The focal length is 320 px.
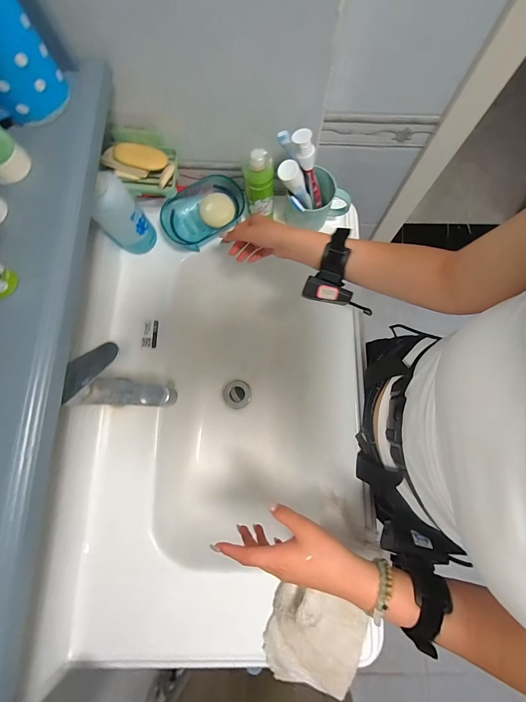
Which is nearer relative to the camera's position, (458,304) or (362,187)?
(458,304)

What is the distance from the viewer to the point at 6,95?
31.0cm

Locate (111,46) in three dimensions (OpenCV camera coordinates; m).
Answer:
(-0.201, -0.408, 0.394)

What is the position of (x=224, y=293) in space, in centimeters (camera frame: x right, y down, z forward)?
(-8.2, -13.4, 68.9)

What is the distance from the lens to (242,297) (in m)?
0.696

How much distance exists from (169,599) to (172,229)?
1.973 ft

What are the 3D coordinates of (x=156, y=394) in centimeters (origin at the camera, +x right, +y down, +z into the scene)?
(-14.2, 5.4, 43.9)

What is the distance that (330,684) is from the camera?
475 millimetres

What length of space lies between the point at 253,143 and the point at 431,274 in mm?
391

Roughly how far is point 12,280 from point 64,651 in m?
0.518

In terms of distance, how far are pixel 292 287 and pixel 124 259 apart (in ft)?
1.122

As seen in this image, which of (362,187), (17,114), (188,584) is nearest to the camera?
(17,114)

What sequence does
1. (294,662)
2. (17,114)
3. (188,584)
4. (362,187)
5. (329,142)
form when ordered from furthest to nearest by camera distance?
1. (362,187)
2. (329,142)
3. (188,584)
4. (294,662)
5. (17,114)

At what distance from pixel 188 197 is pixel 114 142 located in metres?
0.142

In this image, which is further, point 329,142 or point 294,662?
point 329,142

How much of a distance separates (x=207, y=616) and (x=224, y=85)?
80.3 cm

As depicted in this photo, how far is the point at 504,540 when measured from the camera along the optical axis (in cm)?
21.4

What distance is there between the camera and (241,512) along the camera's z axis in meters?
0.628

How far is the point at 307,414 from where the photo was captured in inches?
28.24

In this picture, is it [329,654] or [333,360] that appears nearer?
[329,654]

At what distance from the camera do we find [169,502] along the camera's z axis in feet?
1.958

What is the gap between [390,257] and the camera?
15.26 inches

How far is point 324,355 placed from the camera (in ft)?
2.379
